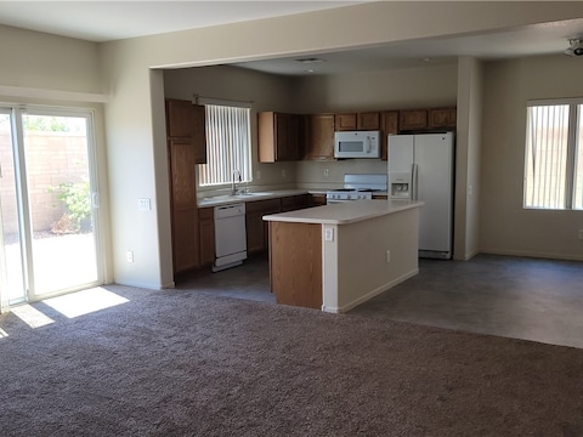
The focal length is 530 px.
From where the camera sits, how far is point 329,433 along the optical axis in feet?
9.16

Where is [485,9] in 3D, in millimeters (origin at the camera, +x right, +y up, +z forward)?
(1435, 1553, 3852)

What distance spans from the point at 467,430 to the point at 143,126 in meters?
4.46

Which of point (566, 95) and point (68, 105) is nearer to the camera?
point (68, 105)

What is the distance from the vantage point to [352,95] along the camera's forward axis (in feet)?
27.9

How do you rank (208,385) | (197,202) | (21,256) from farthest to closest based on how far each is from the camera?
(197,202)
(21,256)
(208,385)

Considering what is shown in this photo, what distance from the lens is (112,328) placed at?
4.64 meters

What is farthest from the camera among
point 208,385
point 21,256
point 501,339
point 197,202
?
point 197,202

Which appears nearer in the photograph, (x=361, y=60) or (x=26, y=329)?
(x=26, y=329)

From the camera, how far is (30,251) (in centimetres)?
553

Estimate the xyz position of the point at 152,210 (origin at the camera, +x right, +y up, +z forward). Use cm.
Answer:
(-151, 9, 588)

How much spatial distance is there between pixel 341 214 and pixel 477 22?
2.12 m

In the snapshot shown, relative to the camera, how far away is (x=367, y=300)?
528 cm

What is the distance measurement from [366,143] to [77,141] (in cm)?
404

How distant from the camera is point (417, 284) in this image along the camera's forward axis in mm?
5895

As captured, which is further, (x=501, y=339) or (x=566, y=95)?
(x=566, y=95)

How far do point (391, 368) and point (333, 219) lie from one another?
161 centimetres

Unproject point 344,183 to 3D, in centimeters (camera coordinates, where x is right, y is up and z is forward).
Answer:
(87, 57, 863)

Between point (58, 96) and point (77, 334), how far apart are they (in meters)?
2.52

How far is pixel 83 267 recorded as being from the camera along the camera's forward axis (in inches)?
238

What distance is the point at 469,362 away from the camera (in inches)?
145

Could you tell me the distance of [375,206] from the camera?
19.1ft

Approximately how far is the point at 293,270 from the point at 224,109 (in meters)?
3.40
